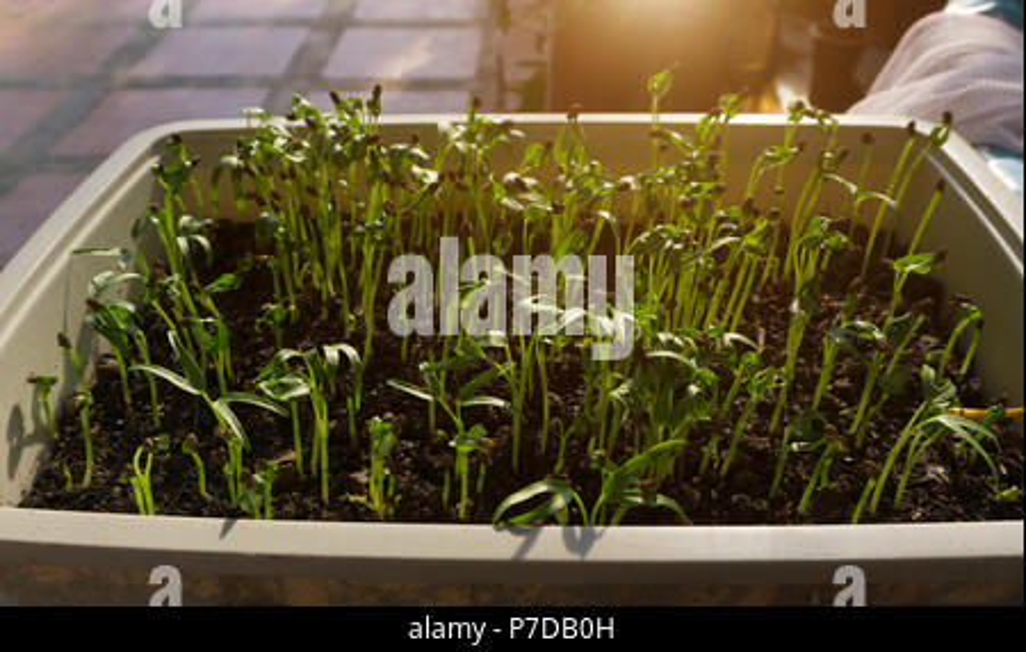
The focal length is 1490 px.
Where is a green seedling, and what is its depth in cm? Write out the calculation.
Location: (313, 390)
Edges: (302, 352), (324, 500)
Apparent size = √((324 − 302)² + (500 − 352)²) = 150 px
Real size ≈ 6.0 cm
Distance = focal length × real size / apparent size = 1490 × 6.0 / 150 = 59.6 cm
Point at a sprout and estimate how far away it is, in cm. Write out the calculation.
Location: (44, 400)
Edges: (37, 375), (53, 438)
Apparent size = √((53 − 37)² + (438 − 375)²) = 65 px
Real size ≈ 2.7 cm
Distance = focal length × real size / apparent size = 1490 × 2.7 / 65 = 61.9 cm
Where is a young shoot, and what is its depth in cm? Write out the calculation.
Location: (80, 406)
Edges: (62, 333), (90, 484)
Apparent size = √((90 − 62)² + (484 − 333)²) = 154 px
Real size ≈ 6.2 cm
Distance = focal length × real size / apparent size = 1490 × 6.2 / 154 = 60.0 cm
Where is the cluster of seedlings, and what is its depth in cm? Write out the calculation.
Location: (527, 409)
Edges: (62, 340), (972, 340)
Apparent size = 972 − 62 = 910 px
Real size ≈ 40.5 cm
Distance = focal length × real size / apparent size = 1490 × 40.5 / 910 = 66.3 cm
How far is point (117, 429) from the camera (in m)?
0.659
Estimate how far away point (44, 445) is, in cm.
63.6
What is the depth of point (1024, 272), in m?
0.660
